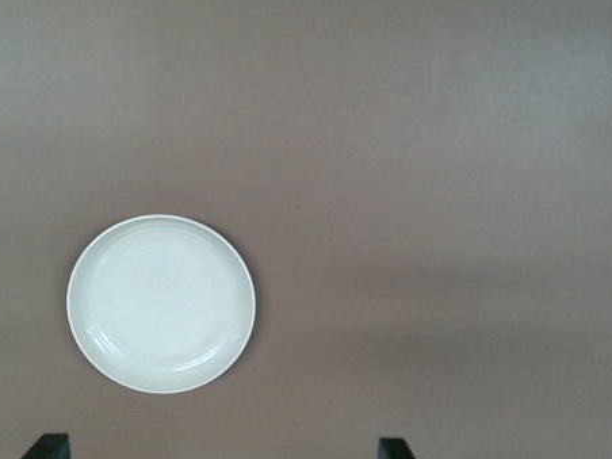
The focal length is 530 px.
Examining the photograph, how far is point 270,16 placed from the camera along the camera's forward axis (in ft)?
1.756

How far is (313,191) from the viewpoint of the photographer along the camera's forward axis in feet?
1.863

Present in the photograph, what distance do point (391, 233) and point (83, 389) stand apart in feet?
1.282

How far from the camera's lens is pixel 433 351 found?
61.4 cm

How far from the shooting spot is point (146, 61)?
52.6 cm

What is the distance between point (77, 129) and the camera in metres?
0.527

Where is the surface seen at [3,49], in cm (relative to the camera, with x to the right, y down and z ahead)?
(-30.2, -18.0, 50.6)

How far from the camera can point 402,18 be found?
55.2 centimetres

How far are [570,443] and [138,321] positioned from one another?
0.543 meters

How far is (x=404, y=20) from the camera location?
0.553 m

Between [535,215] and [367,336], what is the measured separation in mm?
230

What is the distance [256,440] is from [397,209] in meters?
0.315

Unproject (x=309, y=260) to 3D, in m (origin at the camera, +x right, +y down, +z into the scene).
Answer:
(0.003, 0.035, 0.579)

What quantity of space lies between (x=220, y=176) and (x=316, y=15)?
18.9cm

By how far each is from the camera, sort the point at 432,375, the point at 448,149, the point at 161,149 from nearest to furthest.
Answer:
1. the point at 161,149
2. the point at 448,149
3. the point at 432,375

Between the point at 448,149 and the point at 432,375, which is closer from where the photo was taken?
the point at 448,149

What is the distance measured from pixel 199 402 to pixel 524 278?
399 mm

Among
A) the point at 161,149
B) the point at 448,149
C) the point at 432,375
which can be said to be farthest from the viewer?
the point at 432,375

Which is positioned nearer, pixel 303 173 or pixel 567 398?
pixel 303 173

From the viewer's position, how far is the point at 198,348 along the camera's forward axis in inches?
22.57

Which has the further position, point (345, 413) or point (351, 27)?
point (345, 413)

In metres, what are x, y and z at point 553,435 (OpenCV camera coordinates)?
(0.302, 0.252, 0.650)

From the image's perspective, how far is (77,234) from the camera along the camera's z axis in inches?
21.40
